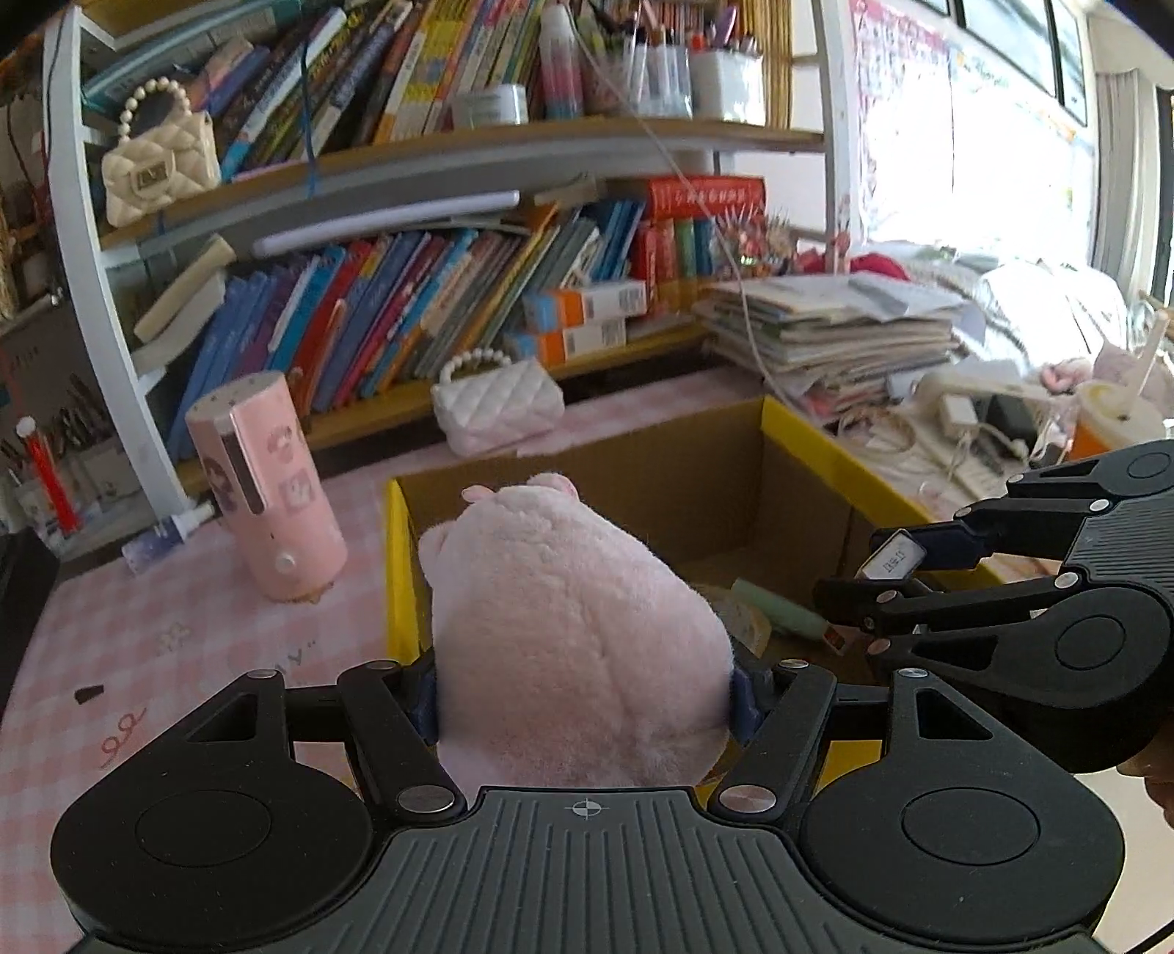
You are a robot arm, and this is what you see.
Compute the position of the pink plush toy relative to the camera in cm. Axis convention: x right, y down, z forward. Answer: (-0.3, 2.2, 11.0)
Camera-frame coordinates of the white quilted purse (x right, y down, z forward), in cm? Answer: (-8.8, -9.3, 53.1)
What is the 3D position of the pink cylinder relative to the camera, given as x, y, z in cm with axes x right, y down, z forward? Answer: (-22.6, -0.5, 33.5)
